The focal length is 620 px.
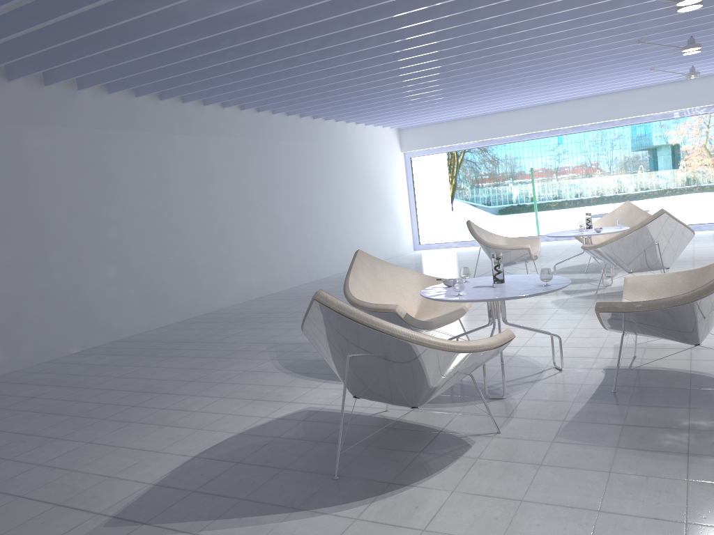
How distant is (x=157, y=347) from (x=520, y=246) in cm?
369

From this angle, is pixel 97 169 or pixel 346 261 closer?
pixel 97 169

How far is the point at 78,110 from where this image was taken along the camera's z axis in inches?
233

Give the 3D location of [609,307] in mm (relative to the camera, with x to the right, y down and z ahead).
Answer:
(1202, 191, 2940)

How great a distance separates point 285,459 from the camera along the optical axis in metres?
2.71

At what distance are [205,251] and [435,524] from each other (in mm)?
5793

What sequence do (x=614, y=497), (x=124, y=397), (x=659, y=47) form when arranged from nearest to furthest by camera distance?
(x=614, y=497)
(x=124, y=397)
(x=659, y=47)

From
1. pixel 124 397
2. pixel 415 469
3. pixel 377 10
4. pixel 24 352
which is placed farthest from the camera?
pixel 24 352

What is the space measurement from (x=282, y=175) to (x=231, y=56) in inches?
134

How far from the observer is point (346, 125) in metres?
10.5

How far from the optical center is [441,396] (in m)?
3.33

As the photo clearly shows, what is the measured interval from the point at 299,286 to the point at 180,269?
2.22m

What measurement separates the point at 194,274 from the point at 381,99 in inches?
141

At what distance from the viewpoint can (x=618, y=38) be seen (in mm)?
6476

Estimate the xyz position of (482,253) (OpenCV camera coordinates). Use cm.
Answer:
(213, -23, 1053)

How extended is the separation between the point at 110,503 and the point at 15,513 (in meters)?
0.38

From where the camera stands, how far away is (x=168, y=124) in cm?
693

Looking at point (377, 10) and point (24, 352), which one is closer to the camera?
point (377, 10)

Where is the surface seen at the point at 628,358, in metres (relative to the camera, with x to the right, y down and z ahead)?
(1.59, 0.53, 3.62)

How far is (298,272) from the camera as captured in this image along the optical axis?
29.6 feet

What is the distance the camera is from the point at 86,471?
2.82m

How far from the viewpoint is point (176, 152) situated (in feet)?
23.0

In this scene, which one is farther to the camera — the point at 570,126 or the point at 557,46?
the point at 570,126
